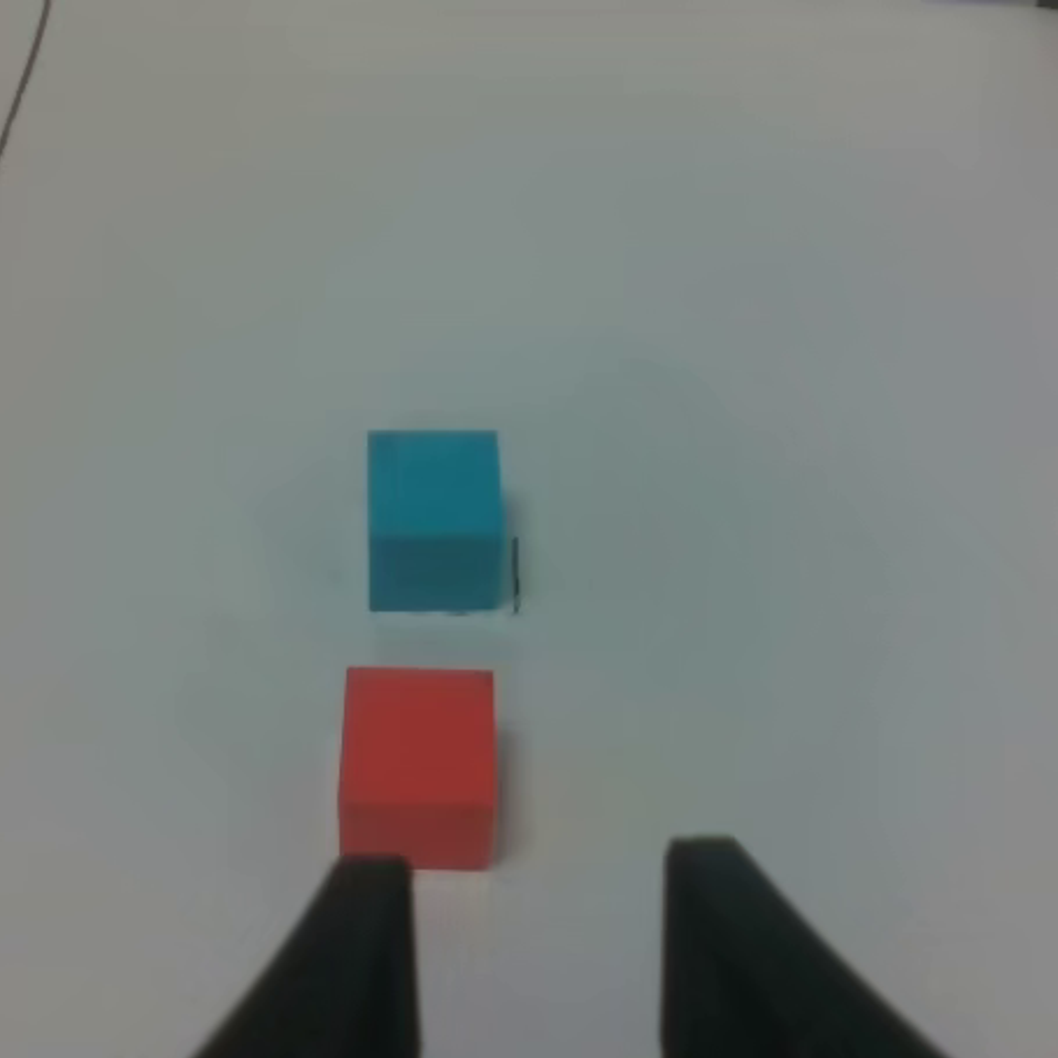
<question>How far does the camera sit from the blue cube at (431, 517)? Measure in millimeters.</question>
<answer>416mm.</answer>
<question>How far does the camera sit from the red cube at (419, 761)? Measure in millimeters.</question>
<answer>367mm.</answer>
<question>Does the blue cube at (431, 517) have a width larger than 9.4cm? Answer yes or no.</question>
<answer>No.</answer>
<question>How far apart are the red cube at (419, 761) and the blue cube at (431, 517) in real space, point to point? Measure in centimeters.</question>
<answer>8.2cm.</answer>
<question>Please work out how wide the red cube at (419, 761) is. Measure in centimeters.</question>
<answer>4.0cm.</answer>
